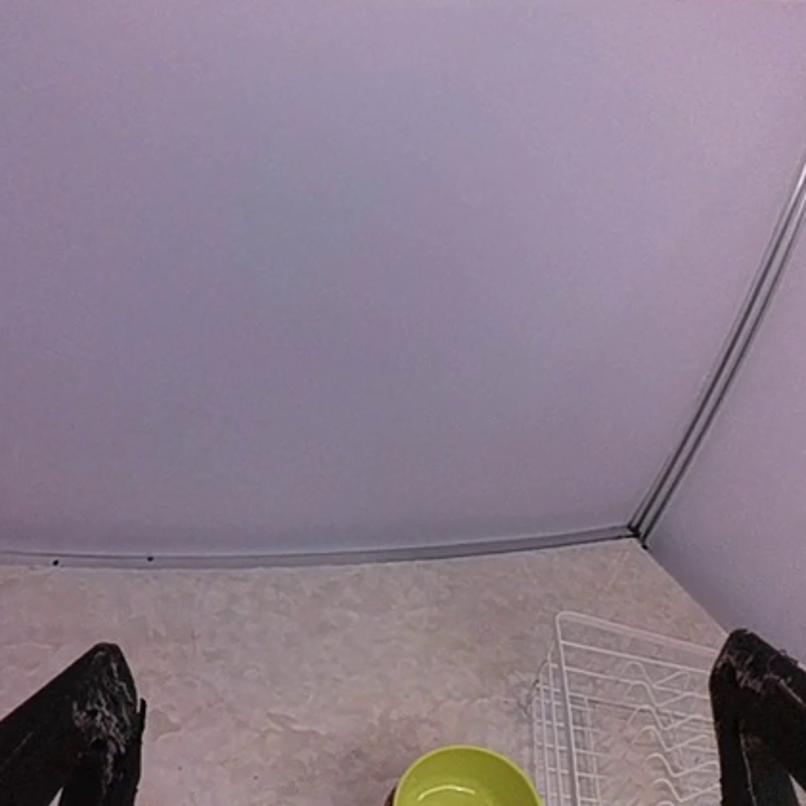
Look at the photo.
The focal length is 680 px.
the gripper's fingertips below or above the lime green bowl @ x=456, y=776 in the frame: Above
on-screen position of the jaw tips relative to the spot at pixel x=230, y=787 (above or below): Above
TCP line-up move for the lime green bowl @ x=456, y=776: Right 33 millimetres, then down 402 millimetres
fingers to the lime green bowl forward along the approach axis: 194 millimetres
